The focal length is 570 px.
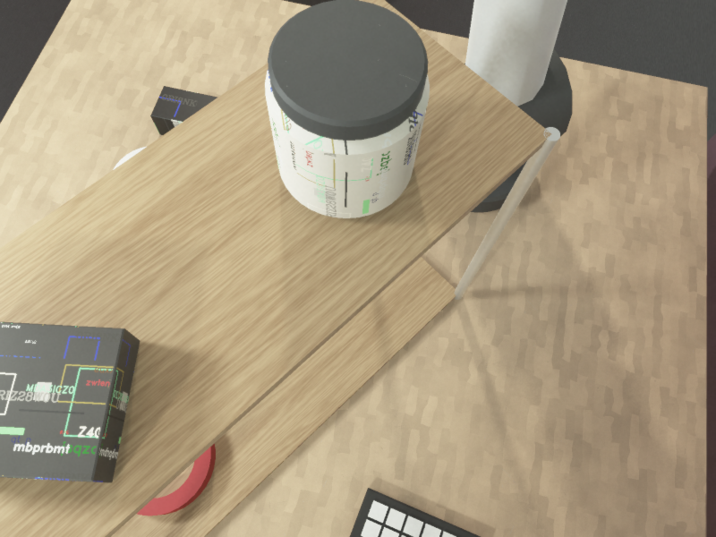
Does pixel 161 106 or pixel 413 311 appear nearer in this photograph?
pixel 413 311

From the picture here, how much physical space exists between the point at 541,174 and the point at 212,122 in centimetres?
50.5

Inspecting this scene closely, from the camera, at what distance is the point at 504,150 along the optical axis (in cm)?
37.5

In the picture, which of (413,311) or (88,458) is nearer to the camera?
(88,458)

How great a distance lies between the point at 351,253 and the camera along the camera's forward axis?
344 millimetres

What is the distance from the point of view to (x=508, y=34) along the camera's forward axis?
0.520 meters

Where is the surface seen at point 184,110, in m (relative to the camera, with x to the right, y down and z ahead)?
(-0.219, -0.200, 0.722)

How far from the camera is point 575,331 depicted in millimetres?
672

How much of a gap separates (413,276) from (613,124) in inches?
14.48

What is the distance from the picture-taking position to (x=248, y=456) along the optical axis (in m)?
0.599

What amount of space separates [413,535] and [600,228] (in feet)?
1.428

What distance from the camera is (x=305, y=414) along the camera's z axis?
616 mm

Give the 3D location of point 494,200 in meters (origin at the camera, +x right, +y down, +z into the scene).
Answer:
(0.167, -0.083, 0.698)

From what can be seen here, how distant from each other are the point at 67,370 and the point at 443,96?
0.935 ft

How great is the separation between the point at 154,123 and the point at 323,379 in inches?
15.55

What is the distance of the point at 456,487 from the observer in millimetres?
603

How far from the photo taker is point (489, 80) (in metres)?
0.567

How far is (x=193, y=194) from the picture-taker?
35.6 centimetres

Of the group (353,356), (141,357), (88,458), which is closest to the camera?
(88,458)

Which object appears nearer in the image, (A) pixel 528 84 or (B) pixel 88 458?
(B) pixel 88 458

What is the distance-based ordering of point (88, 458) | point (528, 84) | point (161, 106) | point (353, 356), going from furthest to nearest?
point (161, 106) → point (353, 356) → point (528, 84) → point (88, 458)

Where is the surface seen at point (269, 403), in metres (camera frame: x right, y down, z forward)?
(-0.096, 0.147, 0.620)

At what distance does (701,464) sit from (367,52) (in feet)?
1.949
